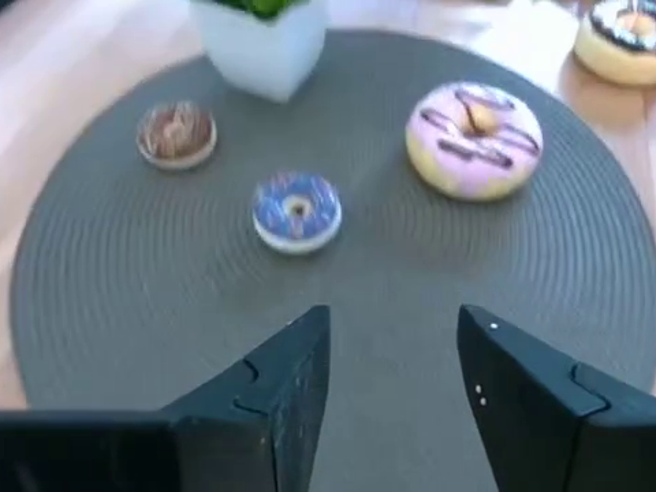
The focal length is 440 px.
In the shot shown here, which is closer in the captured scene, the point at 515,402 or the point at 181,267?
the point at 515,402

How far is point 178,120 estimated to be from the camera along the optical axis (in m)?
0.293

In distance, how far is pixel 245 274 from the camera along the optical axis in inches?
10.01

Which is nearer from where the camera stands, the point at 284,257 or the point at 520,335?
the point at 520,335

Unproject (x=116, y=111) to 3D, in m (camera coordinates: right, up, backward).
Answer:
(-0.153, 0.098, -0.332)

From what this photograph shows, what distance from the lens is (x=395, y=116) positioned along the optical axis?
0.321m

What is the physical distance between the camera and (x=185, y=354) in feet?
0.756

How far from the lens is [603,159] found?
295 mm

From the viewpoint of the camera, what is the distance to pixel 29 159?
1.014ft

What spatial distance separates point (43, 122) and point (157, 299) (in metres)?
0.181

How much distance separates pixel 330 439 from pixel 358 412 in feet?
0.060

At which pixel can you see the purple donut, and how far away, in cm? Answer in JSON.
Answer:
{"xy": [297, 211], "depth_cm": 25.6}

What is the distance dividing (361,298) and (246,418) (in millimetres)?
190

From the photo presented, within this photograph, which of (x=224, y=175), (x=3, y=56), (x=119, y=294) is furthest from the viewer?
(x=3, y=56)

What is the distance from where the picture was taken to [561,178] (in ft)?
0.941

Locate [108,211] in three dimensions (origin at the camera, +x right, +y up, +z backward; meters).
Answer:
(-0.135, 0.021, -0.281)

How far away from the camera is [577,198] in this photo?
10.91 inches

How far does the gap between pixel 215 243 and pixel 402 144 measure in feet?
0.467
